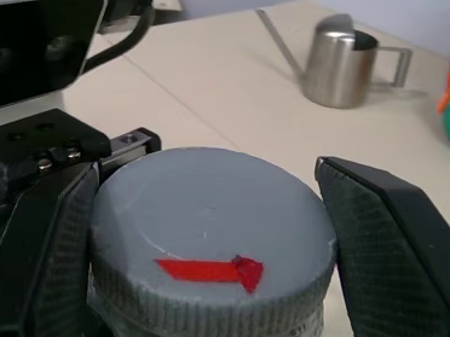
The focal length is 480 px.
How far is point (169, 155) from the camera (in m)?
0.11
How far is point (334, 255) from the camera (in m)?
0.09
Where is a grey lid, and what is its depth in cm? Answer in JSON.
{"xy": [198, 202], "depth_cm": 9.5}
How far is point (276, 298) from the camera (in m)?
0.07
